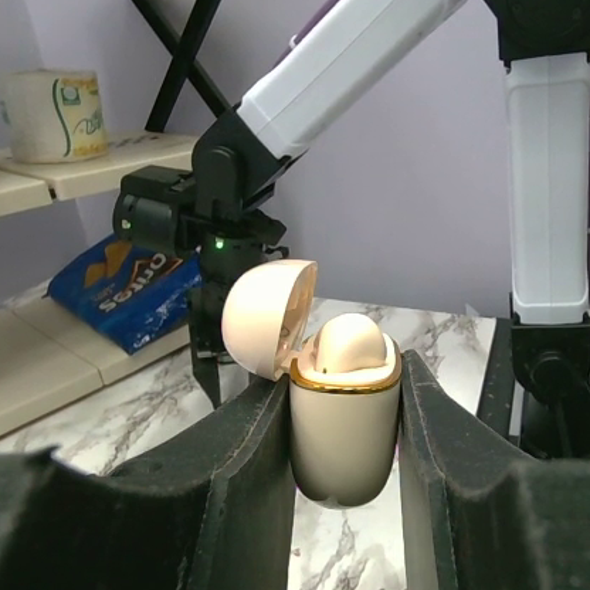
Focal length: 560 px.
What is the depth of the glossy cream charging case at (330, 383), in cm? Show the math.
Actual size ≈ 5.2 cm
Edges: (268, 263), (384, 485)
Apparent size = √((384 - 268)² + (485 - 263)²) = 250 px
Depth = focal length · actual size / apparent size = 560 · 5.2 / 250 = 11.6 cm
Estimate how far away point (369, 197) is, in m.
0.78
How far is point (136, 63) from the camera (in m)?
0.78
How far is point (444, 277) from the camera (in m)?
0.80
